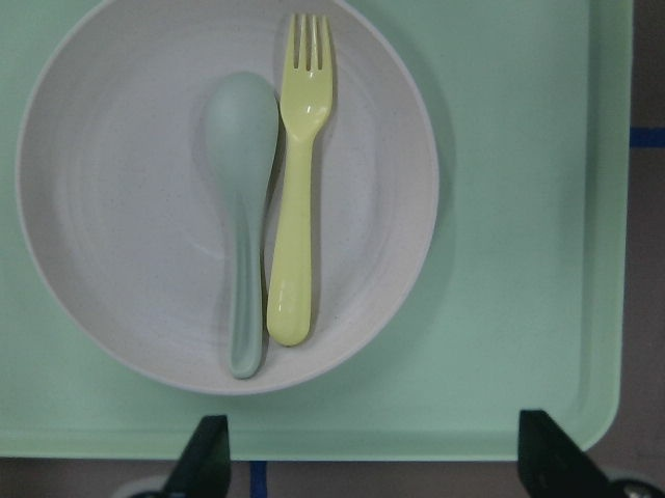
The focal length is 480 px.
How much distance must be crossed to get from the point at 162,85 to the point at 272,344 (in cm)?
14.4

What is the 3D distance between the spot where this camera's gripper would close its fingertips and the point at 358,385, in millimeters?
100

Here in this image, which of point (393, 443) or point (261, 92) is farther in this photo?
point (393, 443)

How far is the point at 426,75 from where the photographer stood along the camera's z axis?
24.2 cm

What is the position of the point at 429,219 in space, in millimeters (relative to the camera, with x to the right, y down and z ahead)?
(44, -14, 221)

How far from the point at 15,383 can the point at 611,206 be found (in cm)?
33.4

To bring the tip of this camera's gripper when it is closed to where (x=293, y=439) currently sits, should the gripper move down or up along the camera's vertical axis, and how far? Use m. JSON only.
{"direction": "down", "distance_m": 0.045}

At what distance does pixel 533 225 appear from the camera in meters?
0.247

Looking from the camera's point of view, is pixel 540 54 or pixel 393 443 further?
pixel 393 443

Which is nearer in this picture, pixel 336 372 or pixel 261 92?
pixel 261 92

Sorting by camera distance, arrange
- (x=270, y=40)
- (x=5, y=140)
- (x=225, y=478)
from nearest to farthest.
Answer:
(x=225, y=478) < (x=270, y=40) < (x=5, y=140)

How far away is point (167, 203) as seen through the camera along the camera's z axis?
252mm

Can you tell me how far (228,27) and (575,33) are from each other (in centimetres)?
17.1

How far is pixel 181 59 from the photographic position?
0.240 meters

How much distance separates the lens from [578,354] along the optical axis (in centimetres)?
25.2

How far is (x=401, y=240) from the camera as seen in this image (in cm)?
23.8

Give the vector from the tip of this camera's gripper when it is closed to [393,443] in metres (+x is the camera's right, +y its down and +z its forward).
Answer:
(0.020, 0.046, 0.099)

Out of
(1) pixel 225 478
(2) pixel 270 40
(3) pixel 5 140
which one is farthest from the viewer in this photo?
(3) pixel 5 140

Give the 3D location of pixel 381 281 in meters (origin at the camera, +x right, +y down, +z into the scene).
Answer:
(0.024, 0.015, 0.242)

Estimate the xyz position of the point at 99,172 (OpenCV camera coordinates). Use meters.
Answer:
(-0.121, -0.040, 0.249)

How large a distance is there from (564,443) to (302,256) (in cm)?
15.0

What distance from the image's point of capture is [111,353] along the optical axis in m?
0.235

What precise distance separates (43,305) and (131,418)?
79mm

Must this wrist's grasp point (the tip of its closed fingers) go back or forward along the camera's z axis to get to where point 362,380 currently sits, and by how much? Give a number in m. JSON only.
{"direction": "forward", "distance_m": 0.099}

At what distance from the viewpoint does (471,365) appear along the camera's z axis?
255 millimetres

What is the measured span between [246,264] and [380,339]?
0.081 metres

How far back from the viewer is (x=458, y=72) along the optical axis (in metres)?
0.241
